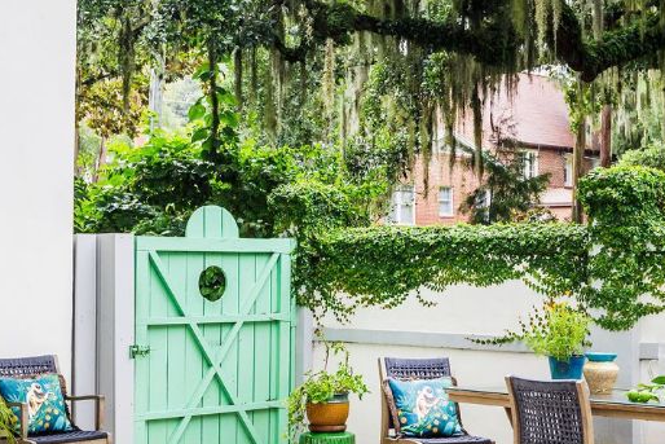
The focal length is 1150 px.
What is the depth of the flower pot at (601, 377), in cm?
591.0
